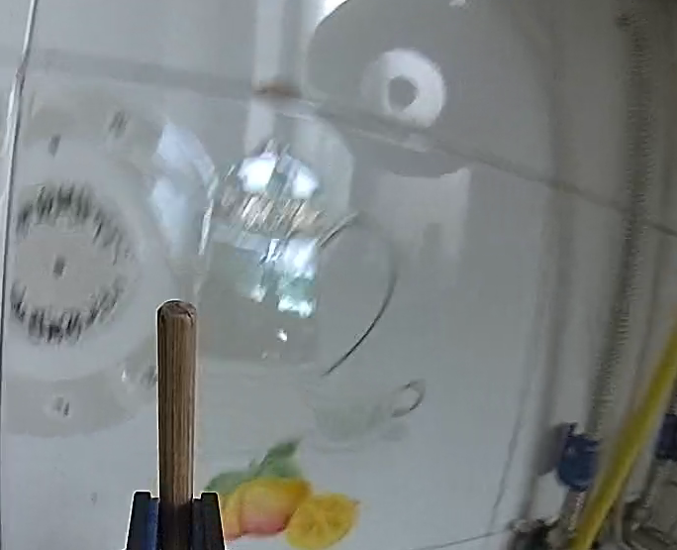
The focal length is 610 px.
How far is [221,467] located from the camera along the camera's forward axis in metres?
0.29

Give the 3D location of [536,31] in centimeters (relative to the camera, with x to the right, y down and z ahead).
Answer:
(14.4, -16.7, 38.4)

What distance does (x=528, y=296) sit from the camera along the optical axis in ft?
1.30

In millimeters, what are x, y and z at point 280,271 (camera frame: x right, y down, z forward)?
(-28, -2, 291)

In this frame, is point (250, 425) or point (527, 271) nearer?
point (250, 425)

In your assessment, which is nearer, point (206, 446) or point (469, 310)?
point (206, 446)

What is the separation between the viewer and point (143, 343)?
257 millimetres

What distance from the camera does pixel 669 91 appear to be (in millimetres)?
502

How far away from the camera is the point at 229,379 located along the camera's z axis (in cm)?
28.3

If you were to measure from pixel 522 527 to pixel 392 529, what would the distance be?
0.14m

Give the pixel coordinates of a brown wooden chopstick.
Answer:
(173, 409)

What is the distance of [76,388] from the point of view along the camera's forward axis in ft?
0.79

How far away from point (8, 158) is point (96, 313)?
7.7 centimetres

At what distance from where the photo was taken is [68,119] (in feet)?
0.75

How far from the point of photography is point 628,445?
1.492 feet

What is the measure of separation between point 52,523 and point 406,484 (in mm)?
209

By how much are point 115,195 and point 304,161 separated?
0.09 meters
